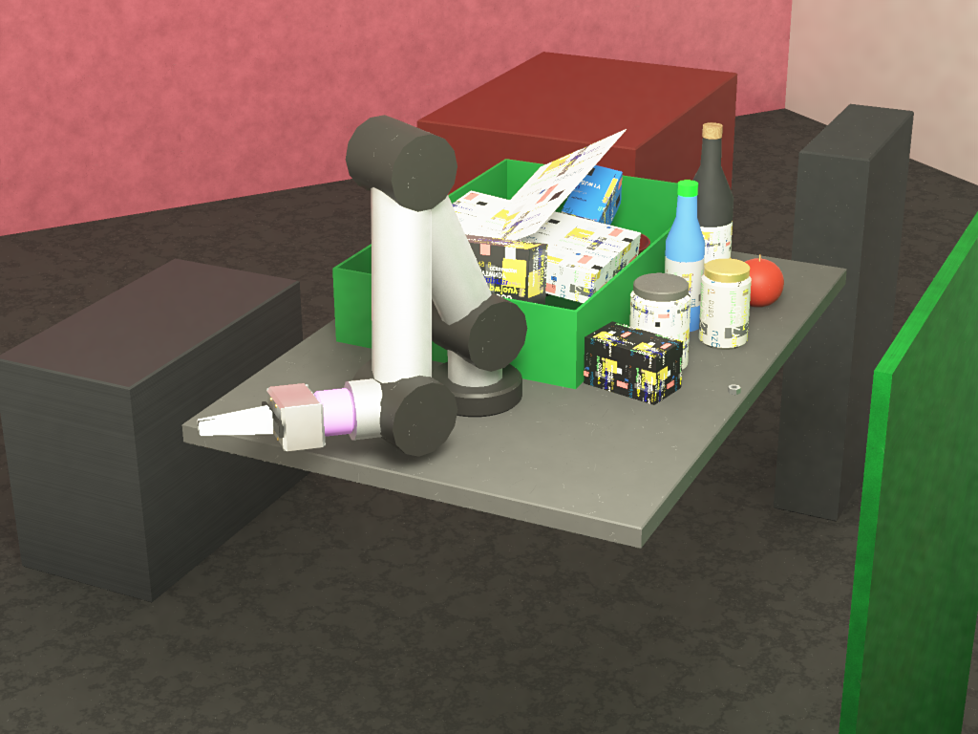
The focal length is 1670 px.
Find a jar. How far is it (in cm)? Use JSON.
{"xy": [725, 304], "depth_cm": 249.1}
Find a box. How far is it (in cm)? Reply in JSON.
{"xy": [633, 362], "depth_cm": 235.1}
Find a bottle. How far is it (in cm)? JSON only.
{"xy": [687, 247], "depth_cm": 253.2}
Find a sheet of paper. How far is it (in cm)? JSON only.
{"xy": [551, 188], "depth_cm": 267.9}
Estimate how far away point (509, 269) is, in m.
2.490
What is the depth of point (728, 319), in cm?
250.1
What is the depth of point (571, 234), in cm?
266.2
